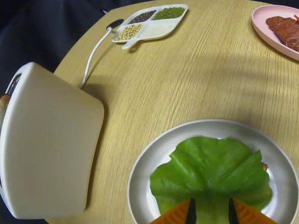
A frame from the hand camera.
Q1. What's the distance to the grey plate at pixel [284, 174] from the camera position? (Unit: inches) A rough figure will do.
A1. approx. 5 in

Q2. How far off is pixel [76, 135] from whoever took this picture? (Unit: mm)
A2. approx. 228 mm

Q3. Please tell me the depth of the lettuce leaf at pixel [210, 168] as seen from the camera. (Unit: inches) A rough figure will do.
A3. approx. 6 in

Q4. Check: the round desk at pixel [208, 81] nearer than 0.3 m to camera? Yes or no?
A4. yes

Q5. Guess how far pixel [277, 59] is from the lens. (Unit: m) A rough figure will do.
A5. approx. 0.21 m

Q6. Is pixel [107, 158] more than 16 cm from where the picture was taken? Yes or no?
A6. yes

